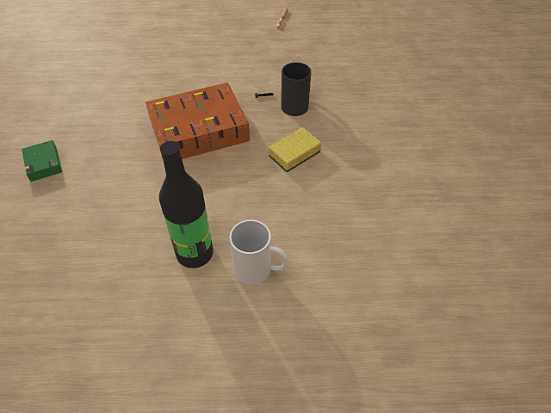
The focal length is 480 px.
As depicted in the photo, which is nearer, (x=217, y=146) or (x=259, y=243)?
(x=259, y=243)

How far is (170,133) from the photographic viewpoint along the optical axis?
3.612 ft

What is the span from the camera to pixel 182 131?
1106 mm

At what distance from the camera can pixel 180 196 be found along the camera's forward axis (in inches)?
31.23

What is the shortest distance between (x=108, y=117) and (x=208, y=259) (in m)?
0.514

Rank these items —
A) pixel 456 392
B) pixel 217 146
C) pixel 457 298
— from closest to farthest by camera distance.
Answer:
pixel 456 392 → pixel 457 298 → pixel 217 146

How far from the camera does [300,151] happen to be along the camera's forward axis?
1.105 metres

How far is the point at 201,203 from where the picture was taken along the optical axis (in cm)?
83.2

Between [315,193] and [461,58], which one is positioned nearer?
[315,193]

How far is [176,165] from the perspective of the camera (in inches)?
29.67

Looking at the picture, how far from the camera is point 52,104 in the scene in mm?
1250

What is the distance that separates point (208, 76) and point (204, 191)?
412 mm

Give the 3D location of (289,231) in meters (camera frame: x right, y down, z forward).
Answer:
(0.030, 0.053, 1.010)

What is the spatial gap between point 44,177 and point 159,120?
11.57 inches

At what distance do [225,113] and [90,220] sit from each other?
39.4cm

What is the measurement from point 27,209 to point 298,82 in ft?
2.216

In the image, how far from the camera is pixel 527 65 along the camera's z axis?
1.358m

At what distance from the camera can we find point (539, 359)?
84.9 cm

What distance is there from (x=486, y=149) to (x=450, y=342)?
516mm

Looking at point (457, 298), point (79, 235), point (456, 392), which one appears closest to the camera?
point (456, 392)

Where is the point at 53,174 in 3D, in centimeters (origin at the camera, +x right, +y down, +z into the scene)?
(-51.0, -7.4, 109.9)

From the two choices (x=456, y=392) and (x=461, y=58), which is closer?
(x=456, y=392)

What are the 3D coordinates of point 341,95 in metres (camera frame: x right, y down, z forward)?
(0.174, -0.295, 1.278)
